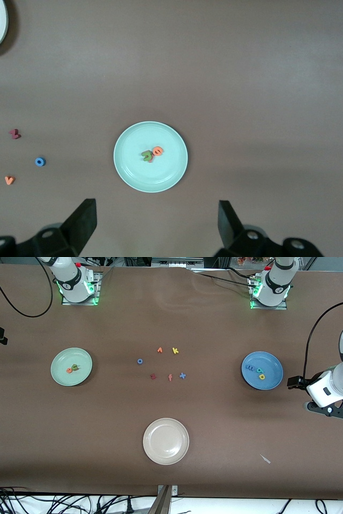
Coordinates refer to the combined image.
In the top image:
1. How far from the tips of my gripper is the green plate near (131,169)? I need it in cm. Digits only.
43.4
